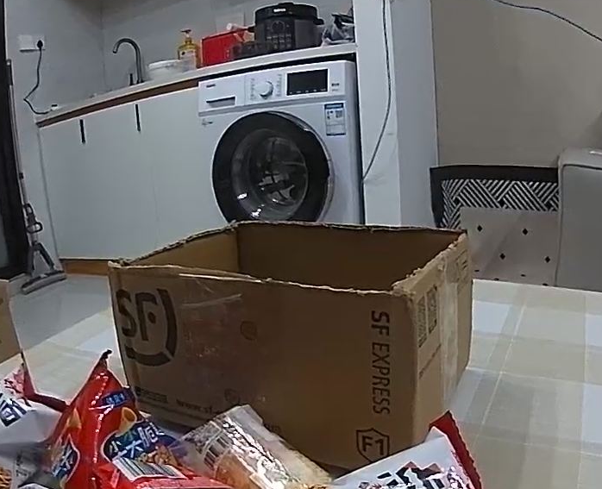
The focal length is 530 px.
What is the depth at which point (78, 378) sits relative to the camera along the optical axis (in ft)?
1.431

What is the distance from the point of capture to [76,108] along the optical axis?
8.502ft

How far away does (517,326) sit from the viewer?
463 millimetres

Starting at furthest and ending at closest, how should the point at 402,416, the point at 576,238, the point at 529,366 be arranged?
1. the point at 576,238
2. the point at 529,366
3. the point at 402,416

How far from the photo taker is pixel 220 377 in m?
0.291

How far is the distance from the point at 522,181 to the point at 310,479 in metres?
2.212

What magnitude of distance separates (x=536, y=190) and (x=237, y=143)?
1.280m

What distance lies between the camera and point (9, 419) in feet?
0.877

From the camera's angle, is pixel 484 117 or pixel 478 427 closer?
pixel 478 427

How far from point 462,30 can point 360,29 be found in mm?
668

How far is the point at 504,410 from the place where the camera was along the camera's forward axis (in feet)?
1.069

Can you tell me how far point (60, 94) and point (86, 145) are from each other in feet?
1.916

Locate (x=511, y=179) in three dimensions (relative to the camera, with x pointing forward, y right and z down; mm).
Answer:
(2205, 914, -315)

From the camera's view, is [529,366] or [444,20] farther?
[444,20]

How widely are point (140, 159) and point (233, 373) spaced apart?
234.0 cm

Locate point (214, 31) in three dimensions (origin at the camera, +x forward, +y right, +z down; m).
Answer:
(2.727, -0.477, -1.191)

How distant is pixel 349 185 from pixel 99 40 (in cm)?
217.4

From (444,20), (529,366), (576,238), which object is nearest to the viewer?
(529,366)

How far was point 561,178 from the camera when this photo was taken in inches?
54.07

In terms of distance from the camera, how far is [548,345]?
41.8 cm

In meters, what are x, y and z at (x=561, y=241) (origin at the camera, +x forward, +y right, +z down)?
(1.420, 0.758, -0.034)

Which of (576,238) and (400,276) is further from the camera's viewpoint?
(576,238)

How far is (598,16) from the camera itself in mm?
2023
